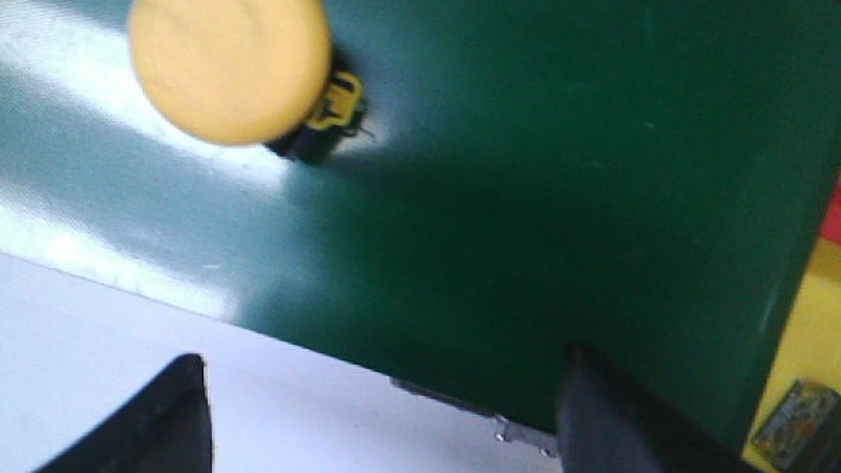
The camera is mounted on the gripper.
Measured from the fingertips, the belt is 11.1 cm away.
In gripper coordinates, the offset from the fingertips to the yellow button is 3.4 cm left, 5.3 cm up and 4.5 cm forward.
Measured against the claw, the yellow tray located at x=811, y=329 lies right.
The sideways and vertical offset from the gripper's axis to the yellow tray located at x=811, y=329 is 16.8 cm right and 7.3 cm down.
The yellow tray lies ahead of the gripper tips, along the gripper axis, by 15.2 cm.
